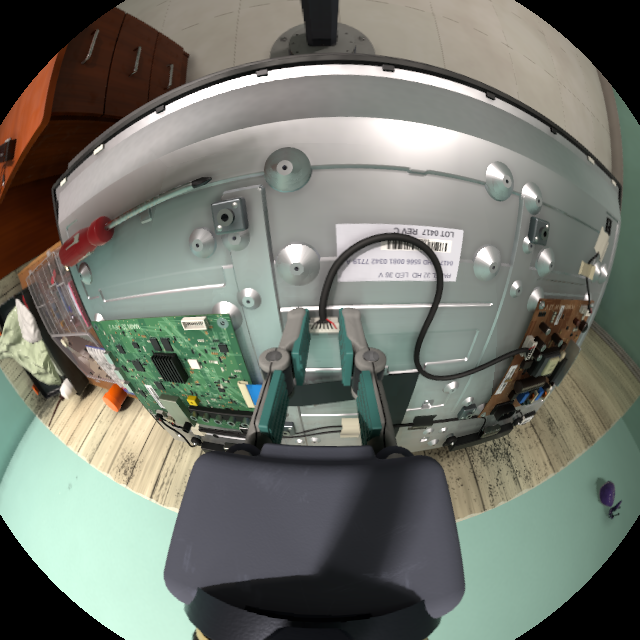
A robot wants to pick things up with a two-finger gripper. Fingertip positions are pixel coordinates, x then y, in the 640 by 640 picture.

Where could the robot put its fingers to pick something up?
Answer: [[203, 230], [266, 220]]

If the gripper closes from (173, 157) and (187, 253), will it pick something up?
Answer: No

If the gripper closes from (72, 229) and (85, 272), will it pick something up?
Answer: No

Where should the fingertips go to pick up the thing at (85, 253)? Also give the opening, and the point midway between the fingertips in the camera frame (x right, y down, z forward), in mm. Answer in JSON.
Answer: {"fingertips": [[97, 192], [112, 267]], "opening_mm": 65, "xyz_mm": [-172, -71, 110]}

